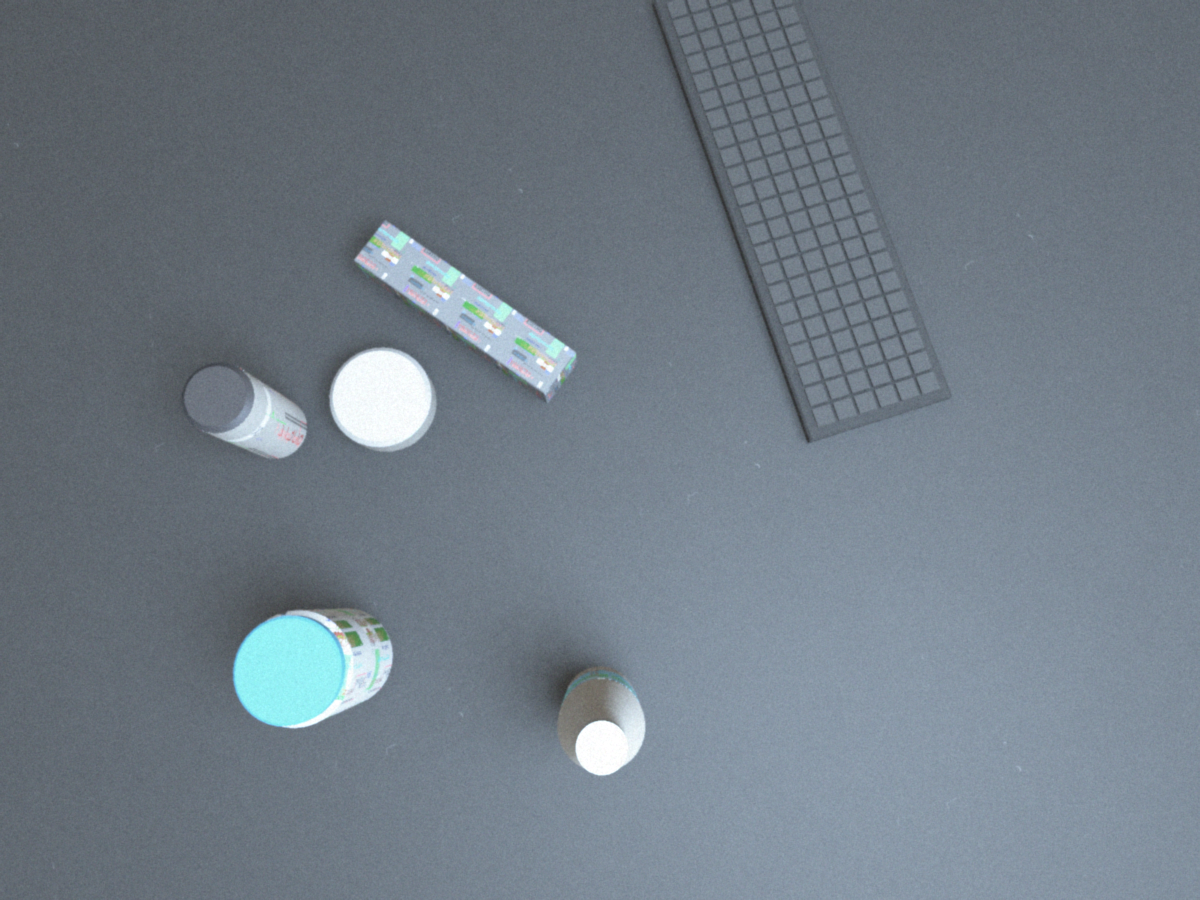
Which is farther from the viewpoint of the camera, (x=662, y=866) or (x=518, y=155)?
(x=518, y=155)

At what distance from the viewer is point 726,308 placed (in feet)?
2.707

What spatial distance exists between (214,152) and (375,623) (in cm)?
45.4

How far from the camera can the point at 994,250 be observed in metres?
0.834

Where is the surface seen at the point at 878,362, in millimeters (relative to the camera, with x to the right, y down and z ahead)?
(241, -76, 803)

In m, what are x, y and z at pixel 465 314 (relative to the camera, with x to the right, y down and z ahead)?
(-0.113, -0.114, 0.779)

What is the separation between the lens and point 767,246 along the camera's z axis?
2.679ft

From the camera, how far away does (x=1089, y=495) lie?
31.50 inches

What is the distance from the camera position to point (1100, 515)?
797 millimetres

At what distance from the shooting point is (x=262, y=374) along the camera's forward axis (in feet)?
2.672

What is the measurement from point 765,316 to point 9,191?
689 millimetres

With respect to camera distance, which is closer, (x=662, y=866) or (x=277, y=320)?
(x=662, y=866)

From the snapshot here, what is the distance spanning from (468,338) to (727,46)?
1.189ft

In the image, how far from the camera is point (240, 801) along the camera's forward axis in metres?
0.758

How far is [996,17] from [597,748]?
2.503ft

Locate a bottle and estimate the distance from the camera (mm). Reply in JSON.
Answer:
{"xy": [601, 720], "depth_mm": 550}

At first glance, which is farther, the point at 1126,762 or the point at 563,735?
the point at 1126,762

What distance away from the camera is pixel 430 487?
2.622 feet
